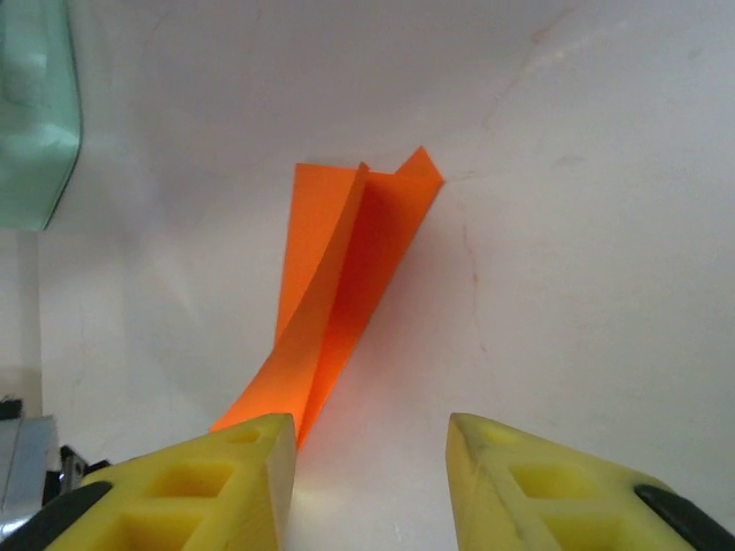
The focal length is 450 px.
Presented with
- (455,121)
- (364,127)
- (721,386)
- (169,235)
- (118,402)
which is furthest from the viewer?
(118,402)

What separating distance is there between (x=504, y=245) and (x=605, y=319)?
3.7 cm

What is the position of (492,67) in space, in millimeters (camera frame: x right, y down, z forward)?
(41, -68, 145)

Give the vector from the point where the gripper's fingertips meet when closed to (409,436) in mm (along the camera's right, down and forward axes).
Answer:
(15, 27, 76)

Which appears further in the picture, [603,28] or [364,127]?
[364,127]

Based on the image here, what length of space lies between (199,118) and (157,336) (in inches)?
6.29

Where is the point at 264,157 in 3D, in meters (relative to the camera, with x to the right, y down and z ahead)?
(-0.052, -0.061, 0.234)

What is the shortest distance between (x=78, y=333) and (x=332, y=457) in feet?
1.335

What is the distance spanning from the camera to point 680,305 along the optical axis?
0.363 feet

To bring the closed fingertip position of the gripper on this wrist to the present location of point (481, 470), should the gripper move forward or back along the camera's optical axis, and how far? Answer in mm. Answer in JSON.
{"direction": "back", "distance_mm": 24}

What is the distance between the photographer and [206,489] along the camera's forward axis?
7.3 cm

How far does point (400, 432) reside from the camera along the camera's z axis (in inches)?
6.80

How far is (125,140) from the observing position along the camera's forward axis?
0.377 m

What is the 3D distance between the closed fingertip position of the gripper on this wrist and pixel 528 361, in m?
0.066

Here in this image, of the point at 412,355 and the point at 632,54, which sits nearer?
the point at 632,54

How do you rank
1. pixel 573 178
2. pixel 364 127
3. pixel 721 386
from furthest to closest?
pixel 364 127
pixel 573 178
pixel 721 386

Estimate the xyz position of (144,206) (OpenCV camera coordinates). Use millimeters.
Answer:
(-171, -54, 348)

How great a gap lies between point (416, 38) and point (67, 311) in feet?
1.686

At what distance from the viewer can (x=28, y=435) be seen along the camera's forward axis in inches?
5.92

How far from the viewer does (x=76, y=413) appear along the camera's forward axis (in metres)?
0.490

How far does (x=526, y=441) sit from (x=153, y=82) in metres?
0.363

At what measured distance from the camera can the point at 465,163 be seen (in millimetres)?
152

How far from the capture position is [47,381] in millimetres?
579

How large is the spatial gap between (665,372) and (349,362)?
115 mm

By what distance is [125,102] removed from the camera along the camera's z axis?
377 millimetres

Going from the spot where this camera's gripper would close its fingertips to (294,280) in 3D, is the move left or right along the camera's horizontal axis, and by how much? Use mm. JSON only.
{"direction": "left", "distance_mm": 35}

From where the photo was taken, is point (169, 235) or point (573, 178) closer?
point (573, 178)
